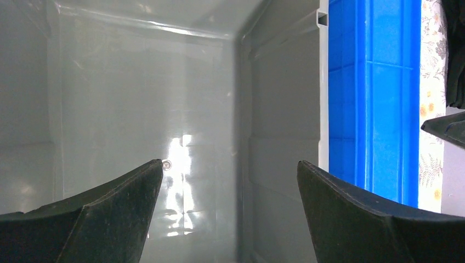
1. need to line the fingers up with the large container at (181, 82), which way, left or right?
Left.
2. After a 30 cm push forward along its pointing axis, is the end effector still shy of the large container at (181, 82)? (yes/no)
No.
